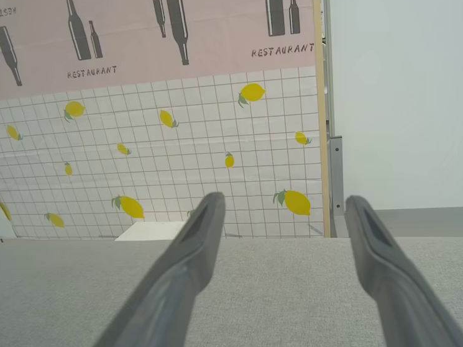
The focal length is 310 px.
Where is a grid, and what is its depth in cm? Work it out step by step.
Position in the image: (173, 170)
Opposite edges: (139, 84), (150, 220)
Span in the image = sqrt((150 - 139)**2 + (220 - 84)**2) = 136 px
True span ~ 46.9 cm
Depth = focal length * true span / span in the image = 310 * 46.9 / 136 = 106.9 cm
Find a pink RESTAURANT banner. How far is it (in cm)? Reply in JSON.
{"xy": [201, 15], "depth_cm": 85.4}
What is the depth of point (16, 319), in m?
0.36
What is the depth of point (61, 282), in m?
0.42
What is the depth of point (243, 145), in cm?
96.0
